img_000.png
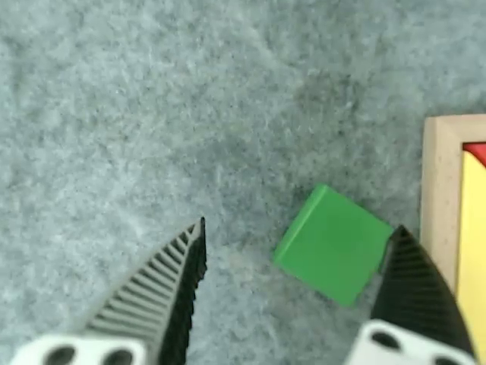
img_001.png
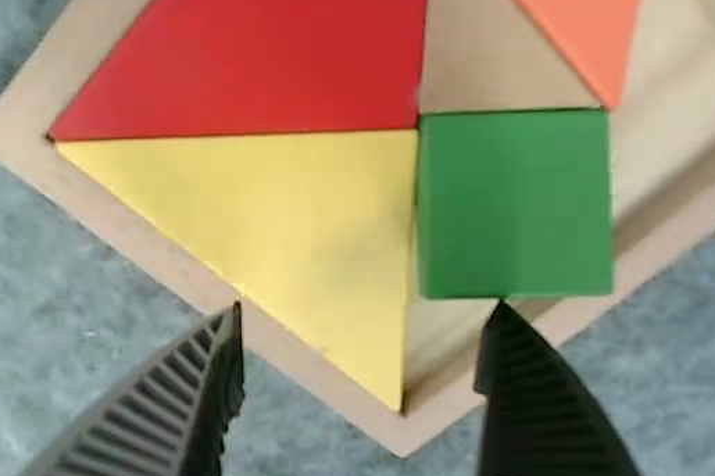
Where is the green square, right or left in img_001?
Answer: Right.
